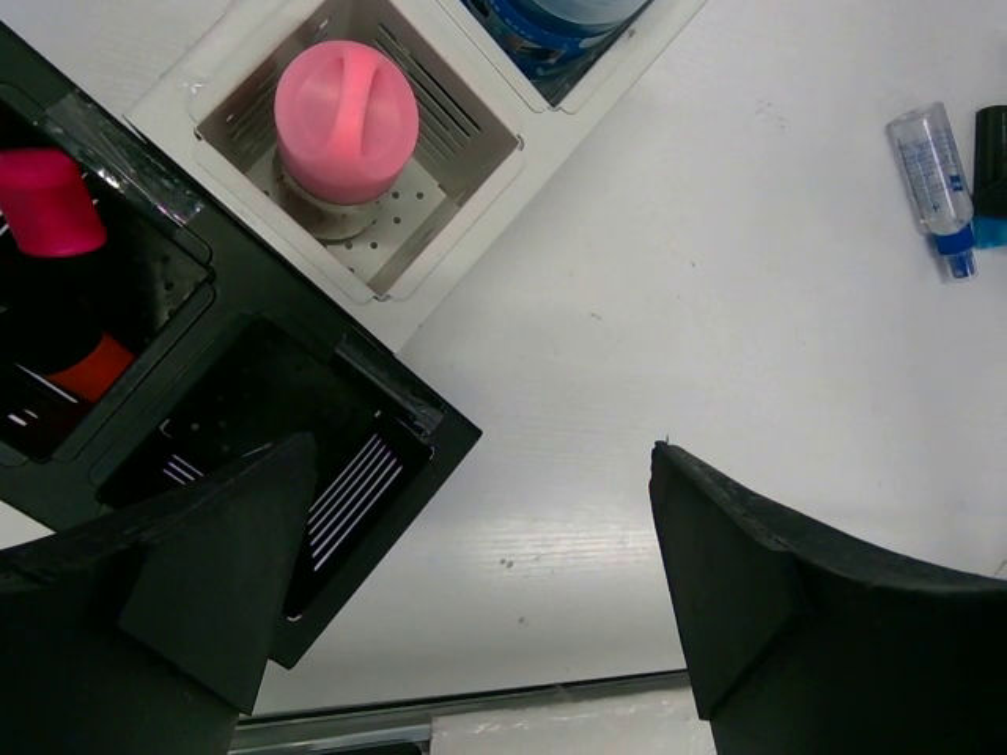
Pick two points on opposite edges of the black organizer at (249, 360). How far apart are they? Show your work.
Physical span ≈ 10.5 cm
Edge pixels: (17, 507), (242, 228)
Span in pixels = sqrt((242 - 17)^2 + (507 - 228)^2) = 358 px
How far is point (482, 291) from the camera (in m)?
0.35
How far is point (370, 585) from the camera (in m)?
0.35
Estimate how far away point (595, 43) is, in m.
0.22
